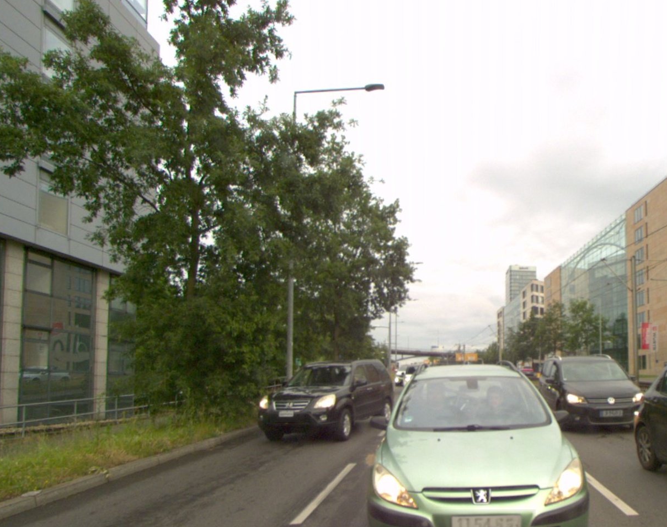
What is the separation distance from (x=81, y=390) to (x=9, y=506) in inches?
880

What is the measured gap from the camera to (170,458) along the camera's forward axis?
29.9 ft

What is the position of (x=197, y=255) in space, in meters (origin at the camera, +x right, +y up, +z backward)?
(-3.18, 0.09, -14.07)

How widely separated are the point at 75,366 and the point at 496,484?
88.4 feet

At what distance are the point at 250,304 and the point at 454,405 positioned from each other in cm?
739

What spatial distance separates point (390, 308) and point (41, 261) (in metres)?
15.8

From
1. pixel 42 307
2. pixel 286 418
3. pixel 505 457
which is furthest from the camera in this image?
pixel 42 307

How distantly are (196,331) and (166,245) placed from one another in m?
1.92

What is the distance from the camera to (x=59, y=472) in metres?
7.66

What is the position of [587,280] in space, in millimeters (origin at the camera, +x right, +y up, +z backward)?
(15433, -720, -28226)

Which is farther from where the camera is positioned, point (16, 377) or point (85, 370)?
point (85, 370)

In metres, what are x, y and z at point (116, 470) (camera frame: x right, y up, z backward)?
(-3.17, -3.14, -8.05)

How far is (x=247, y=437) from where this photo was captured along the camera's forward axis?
39.0 feet

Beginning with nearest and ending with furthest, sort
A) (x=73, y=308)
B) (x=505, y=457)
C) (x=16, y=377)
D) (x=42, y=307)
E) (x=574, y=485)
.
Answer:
(x=574, y=485)
(x=505, y=457)
(x=16, y=377)
(x=42, y=307)
(x=73, y=308)

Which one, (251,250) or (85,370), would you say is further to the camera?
(85,370)

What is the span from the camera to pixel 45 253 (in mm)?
25856

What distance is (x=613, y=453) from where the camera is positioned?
738 cm

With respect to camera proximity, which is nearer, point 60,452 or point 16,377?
point 60,452

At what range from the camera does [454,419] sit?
6061mm

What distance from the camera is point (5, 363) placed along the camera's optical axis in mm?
23145

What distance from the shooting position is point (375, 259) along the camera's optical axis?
92.0ft

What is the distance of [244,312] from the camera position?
12.4m

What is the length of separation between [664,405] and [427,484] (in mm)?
4000
